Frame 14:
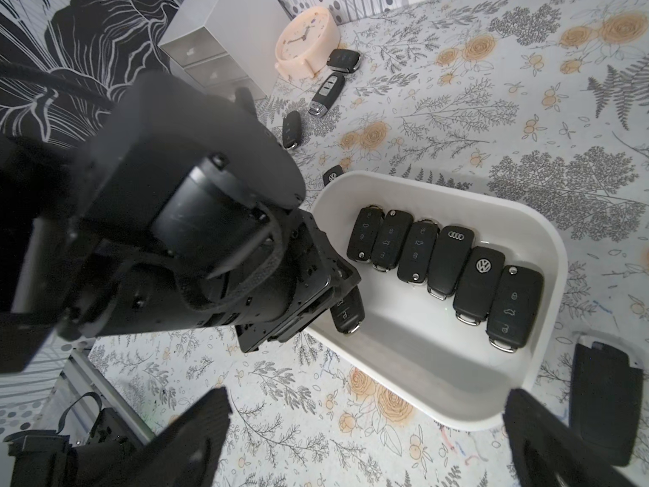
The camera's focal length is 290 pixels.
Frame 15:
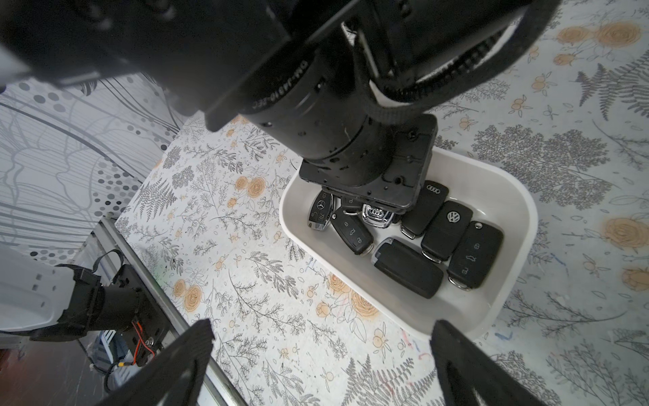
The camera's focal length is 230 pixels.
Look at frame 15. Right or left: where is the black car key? Right
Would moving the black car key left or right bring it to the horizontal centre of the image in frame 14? Left
